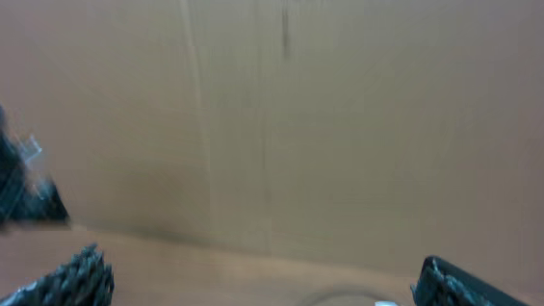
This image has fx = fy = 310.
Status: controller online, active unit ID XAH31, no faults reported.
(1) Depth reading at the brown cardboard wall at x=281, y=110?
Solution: About 24.8 inches from the camera.
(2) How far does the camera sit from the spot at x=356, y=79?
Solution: 22.5 inches or so.
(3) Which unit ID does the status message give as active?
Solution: The active unit ID is XAH31.
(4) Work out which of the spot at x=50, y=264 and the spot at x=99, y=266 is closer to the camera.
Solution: The nearer one is the spot at x=99, y=266.
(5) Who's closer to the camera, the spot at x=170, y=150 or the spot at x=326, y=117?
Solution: Closer: the spot at x=326, y=117
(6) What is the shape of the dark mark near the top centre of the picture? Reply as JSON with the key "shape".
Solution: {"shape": "thin vertical streak"}
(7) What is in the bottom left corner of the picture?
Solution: A dark, ridged gripper finger
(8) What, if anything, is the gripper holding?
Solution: Nothing
